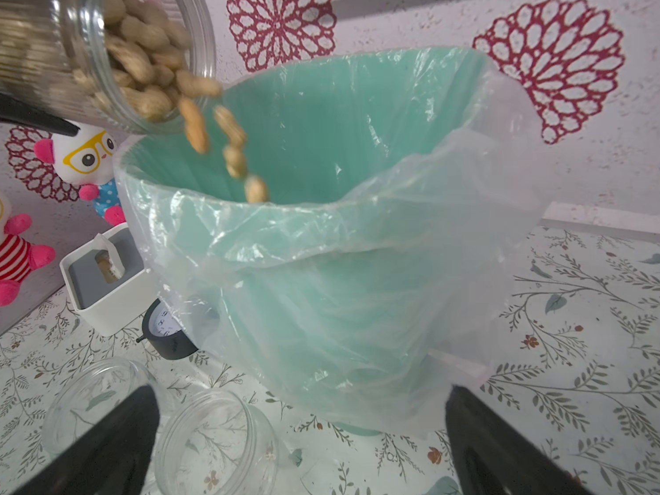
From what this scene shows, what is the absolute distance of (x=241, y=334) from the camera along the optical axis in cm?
16.3

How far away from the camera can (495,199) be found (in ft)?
0.40

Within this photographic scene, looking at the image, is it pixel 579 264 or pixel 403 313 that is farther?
pixel 579 264

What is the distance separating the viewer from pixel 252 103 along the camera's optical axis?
27.5 centimetres

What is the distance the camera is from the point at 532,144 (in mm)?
143

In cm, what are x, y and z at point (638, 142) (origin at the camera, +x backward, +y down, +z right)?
(-39.4, -12.0, 37.4)

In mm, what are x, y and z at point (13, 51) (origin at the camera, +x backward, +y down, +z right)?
(-117, -82, -142)

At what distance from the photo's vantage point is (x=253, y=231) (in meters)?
0.11

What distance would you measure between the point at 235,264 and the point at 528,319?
1.161 ft

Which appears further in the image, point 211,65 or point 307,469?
point 307,469

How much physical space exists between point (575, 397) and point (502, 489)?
0.28 meters

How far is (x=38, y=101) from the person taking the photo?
0.14 meters

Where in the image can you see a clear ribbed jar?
[20, 42]

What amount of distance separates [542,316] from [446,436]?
0.17 metres

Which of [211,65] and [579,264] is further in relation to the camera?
[579,264]

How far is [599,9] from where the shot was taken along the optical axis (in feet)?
1.11

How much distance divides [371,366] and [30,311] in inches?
26.60

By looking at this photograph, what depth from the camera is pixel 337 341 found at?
0.15 meters
